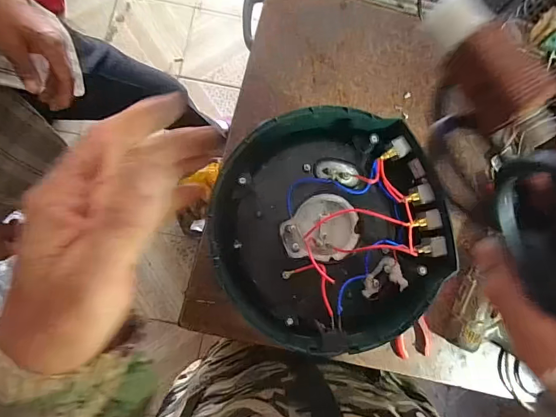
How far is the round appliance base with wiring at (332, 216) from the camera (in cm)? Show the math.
Opposite edges: (206, 230), (452, 230)
Physical size ≈ 27.7 cm
Size in the image = 452 - 206 = 246 px
Focal length ≈ 370 px
Distance = focal length * physical size / size in the image = 370 * 27.7 / 246 = 41.7 cm
